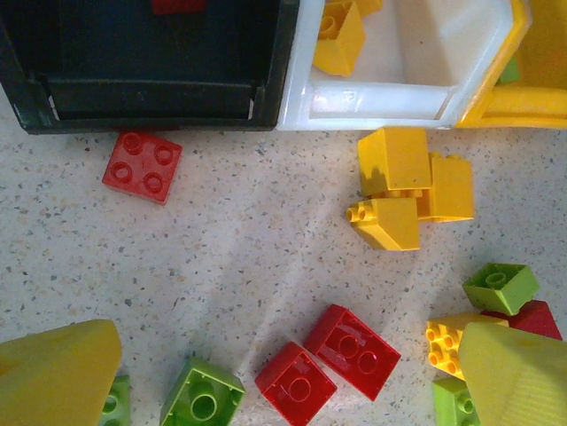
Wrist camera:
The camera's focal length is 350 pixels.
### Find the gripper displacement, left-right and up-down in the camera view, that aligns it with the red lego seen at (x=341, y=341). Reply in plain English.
Needs 3.0 cm right and 8.2 cm down to point at the red lego seen at (x=341, y=341).

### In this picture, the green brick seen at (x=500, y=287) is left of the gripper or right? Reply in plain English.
Right, I think.

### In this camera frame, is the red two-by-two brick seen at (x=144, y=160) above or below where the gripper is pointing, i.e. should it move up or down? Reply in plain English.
Up, toward the red two-by-two brick seen at (x=144, y=160).

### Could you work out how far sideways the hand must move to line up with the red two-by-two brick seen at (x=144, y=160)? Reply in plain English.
7.5 cm left or so.

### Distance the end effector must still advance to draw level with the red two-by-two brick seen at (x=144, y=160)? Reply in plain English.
Roughly 10.1 cm.

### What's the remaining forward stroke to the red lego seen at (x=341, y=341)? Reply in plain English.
Roughly 7.5 cm ahead of the tips.

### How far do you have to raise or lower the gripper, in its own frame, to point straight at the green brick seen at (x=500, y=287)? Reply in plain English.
The TCP, moving up or down in the gripper's own frame to center on the green brick seen at (x=500, y=287), needs to go 7.4 cm down.

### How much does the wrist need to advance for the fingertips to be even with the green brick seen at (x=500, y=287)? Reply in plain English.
11.4 cm.

